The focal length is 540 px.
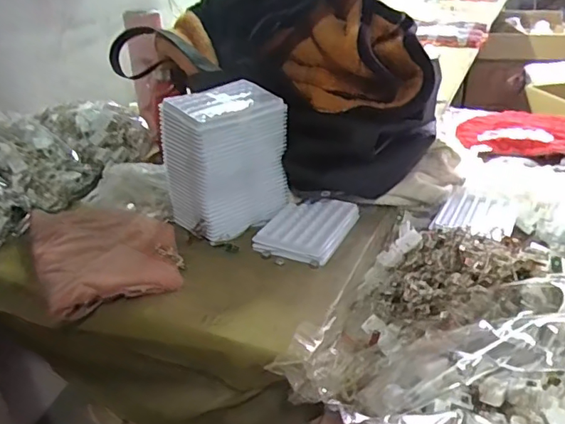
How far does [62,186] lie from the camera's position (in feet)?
2.370

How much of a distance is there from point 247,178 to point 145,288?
0.186m

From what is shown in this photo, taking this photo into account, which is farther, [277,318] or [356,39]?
[356,39]

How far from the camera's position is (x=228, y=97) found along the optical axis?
645 millimetres

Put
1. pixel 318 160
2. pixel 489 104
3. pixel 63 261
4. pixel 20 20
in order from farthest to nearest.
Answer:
pixel 489 104
pixel 20 20
pixel 318 160
pixel 63 261

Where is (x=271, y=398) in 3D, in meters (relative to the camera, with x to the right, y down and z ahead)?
(-0.011, 0.188, 0.549)

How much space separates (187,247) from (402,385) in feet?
0.958

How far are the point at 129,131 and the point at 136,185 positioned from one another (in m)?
0.176

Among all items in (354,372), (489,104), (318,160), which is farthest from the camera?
(489,104)

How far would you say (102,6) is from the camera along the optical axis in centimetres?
104.4

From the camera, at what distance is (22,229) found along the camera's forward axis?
66.7 cm

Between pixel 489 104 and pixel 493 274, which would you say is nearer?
pixel 493 274

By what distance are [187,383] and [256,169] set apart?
258 millimetres

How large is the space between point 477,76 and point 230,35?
215.6 cm

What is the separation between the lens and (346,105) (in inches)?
26.03

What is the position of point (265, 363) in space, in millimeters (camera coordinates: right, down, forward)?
(-16, 136, 488)

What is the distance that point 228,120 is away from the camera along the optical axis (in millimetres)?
617

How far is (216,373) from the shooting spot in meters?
0.526

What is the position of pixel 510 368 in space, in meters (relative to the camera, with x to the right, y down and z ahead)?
(0.201, 0.138, 0.477)

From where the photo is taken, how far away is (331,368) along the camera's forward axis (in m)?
0.513

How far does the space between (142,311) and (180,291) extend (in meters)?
0.043

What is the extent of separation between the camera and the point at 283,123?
2.197 feet

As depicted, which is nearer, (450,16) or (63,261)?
(63,261)
